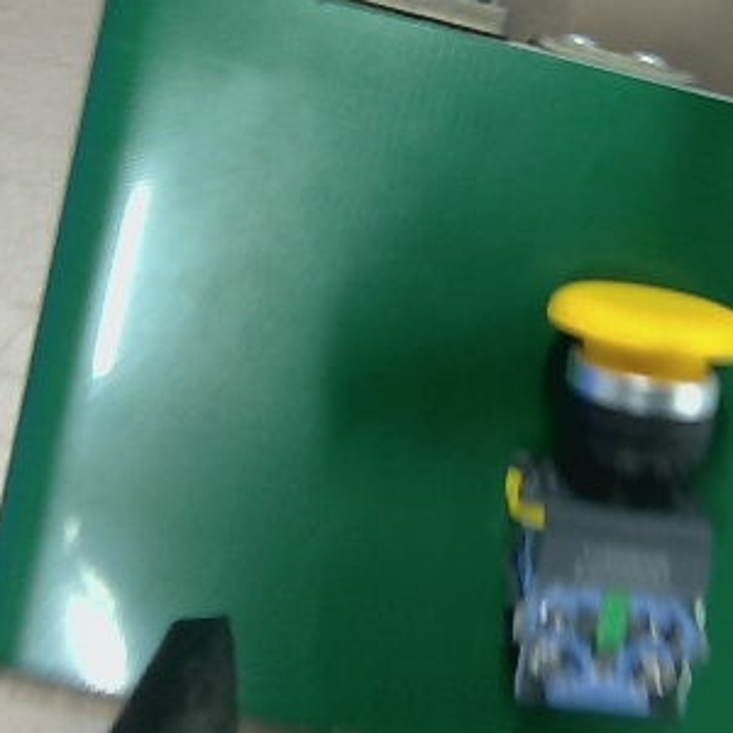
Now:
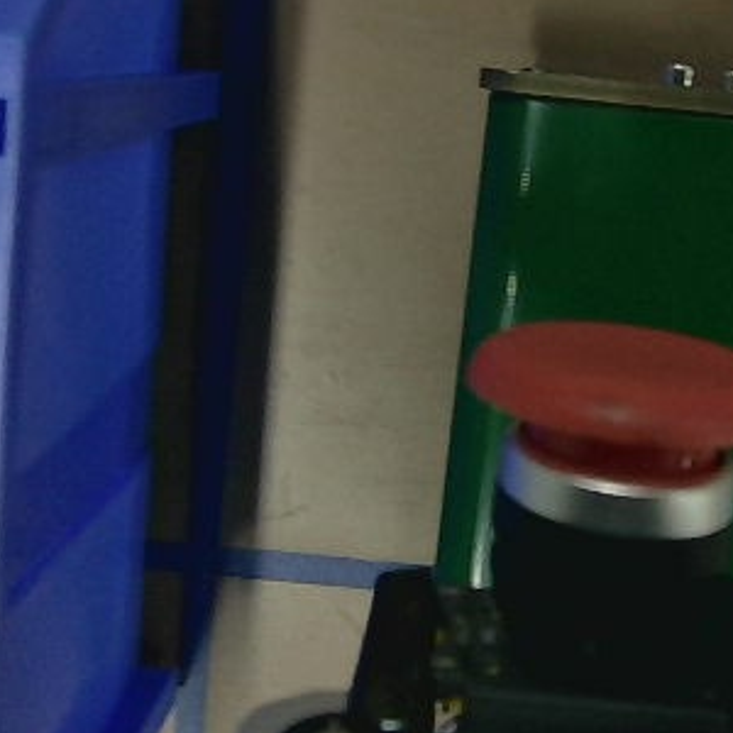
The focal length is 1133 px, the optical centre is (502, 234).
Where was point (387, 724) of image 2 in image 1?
on the gripper
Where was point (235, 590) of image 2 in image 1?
out of view
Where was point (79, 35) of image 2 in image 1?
out of view
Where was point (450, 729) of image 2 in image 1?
moved
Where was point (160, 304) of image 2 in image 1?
out of view
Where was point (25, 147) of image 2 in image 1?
out of view
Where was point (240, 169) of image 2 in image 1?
out of view
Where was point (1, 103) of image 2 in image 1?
out of view
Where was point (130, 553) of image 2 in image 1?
out of view
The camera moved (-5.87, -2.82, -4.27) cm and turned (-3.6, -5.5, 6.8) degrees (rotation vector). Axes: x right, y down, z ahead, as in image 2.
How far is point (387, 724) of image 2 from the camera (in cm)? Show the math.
Same point in image 1: it moves with the camera, so can't triangulate
Depth ≈ 11.8 cm
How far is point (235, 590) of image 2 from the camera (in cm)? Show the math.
Same point in image 1: out of view, so can't triangulate
Depth ≈ 35.8 cm
